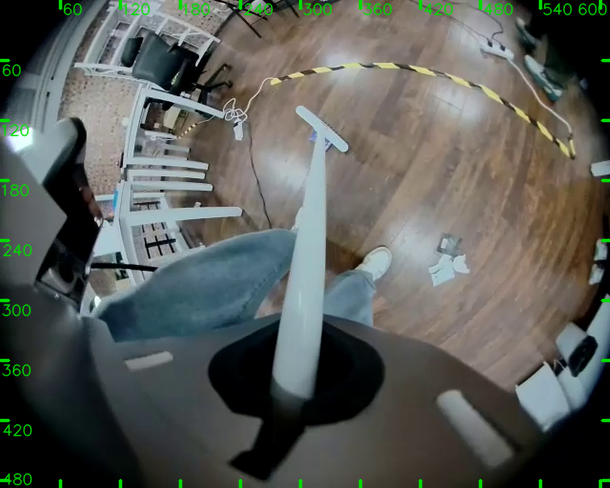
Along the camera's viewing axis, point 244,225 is 101.2 cm out.
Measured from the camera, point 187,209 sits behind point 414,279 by 16.6 cm.
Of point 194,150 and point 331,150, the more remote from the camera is point 194,150.
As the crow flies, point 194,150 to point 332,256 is 196.6 cm.
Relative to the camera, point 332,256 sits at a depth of 70.3 cm.
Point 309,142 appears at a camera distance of 64.9 cm.
